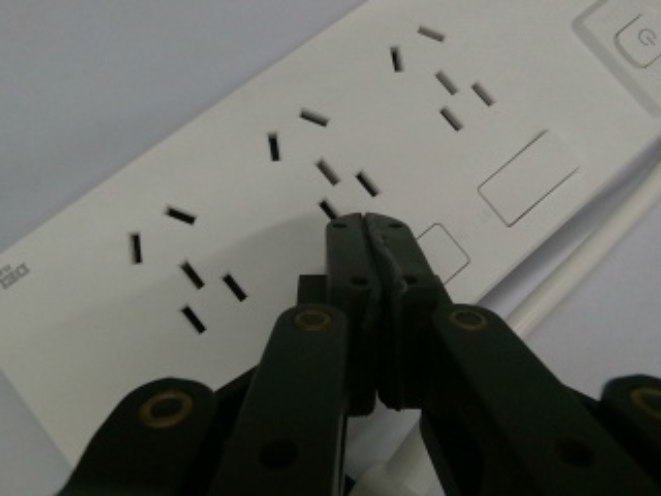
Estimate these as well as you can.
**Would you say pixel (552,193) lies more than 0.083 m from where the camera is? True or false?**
True

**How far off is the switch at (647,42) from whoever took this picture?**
Roughly 0.13 m

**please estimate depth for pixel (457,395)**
Roughly 0.06 m

